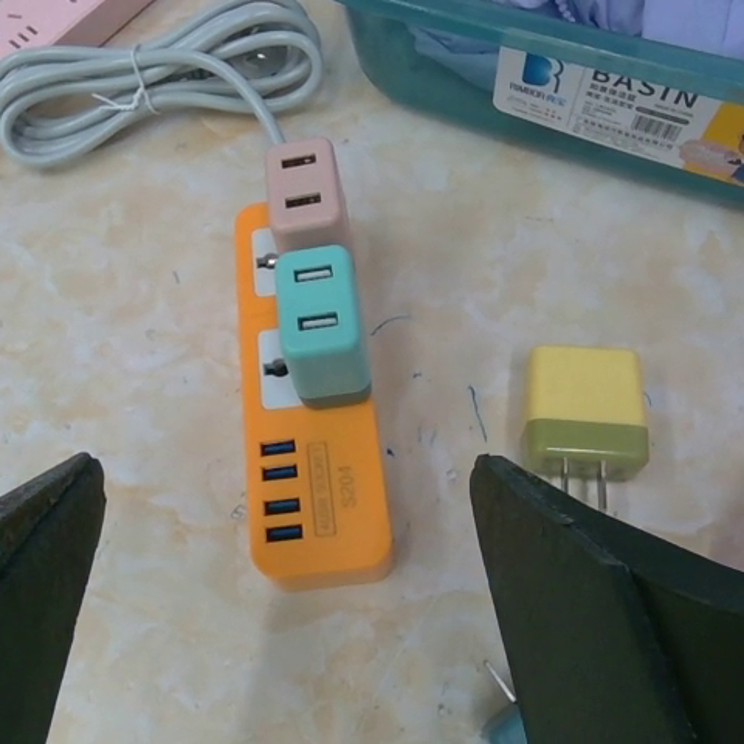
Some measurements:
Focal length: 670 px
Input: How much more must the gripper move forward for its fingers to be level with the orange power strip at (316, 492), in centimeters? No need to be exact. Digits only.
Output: 4
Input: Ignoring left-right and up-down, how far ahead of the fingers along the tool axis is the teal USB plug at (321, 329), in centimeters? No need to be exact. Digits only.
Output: 7
